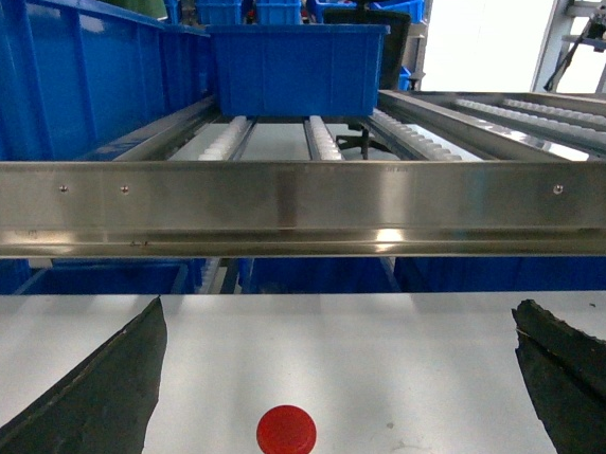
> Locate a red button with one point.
<287, 433>
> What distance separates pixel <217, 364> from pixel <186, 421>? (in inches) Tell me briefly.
Just about 2.5 inches.
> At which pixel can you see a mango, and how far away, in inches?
The camera can't see the mango from here.
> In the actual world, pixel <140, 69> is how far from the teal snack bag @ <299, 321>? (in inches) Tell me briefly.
I can't spot any teal snack bag.
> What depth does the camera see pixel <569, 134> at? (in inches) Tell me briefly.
Roughly 30.5 inches from the viewpoint.
